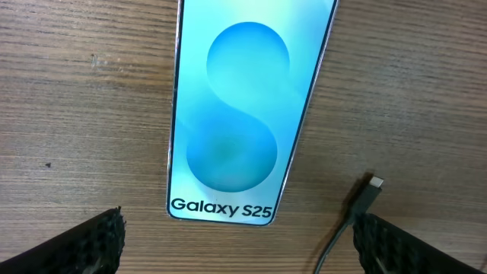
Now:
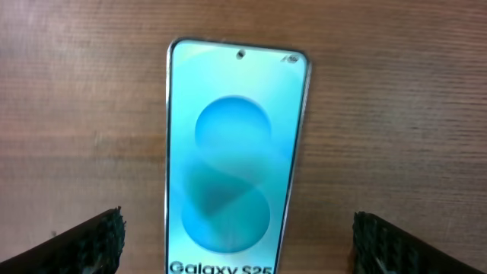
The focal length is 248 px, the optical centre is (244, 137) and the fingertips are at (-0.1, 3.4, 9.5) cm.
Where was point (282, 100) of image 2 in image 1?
[305, 32]
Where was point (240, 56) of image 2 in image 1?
out of view
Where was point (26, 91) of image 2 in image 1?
out of view
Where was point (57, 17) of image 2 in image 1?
out of view
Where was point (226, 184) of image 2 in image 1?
[236, 121]
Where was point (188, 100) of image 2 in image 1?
[201, 25]
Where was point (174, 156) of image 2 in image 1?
[183, 87]
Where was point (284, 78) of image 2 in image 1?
[310, 6]
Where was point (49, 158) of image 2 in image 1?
[39, 81]
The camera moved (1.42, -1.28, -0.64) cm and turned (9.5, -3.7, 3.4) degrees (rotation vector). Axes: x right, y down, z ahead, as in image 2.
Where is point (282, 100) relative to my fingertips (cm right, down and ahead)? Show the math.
Same point in image 1: (305, 32)
Lens distortion: small
Corrected for the turn = (305, 32) rotated by (-9.5, 3.7, -3.4) degrees = (313, 73)
Parallax in x = 313 − 282 = 31 px
Pixels from centre = 313 − 244 = 69 px
Depth = (focal length × move right − pixels from centre × move ahead) ÷ parallax = (248 × 1.42 − 69 × (-0.64)) ÷ 31 = (352.16 − (-44.16)) ÷ 31 = 396.32 ÷ 31 = 12.8 cm
Right of the camera = (x − centre x) × depth ÷ focal length = (282 − 244) × 12.8 ÷ 248 = 2.0 cm
Down from the camera = (y − centre y) × depth ÷ focal length = (100 − 137) × 12.8 ÷ 248 = -1.9 cm
From the fingertips = (right, down, depth) − fingertips = (2.0, -1.9, 12.8) − (-0.1, 3.4, 9.5) = (2.1, -5.3, 3.3) cm
Would closing now pinch that exact spot? no
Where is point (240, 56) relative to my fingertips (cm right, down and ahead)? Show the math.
Same point in image 1: out of view, so can't triangulate
Depth by eye ≈ 12.2 cm
Right of the camera = (x − centre x) × depth ÷ focal length = (240 − 244) × 12.2 ÷ 248 = -0.2 cm
Down from the camera = (y − centre y) × depth ÷ focal length = (56 − 137) × 12.2 ÷ 248 = -4.0 cm
From the fingertips = (right, down, depth) − fingertips = (-0.2, -4.0, 12.2) − (-0.1, 3.4, 9.5) = (-0.1, -7.4, 2.7) cm
Would closing now pinch that exact spot? no
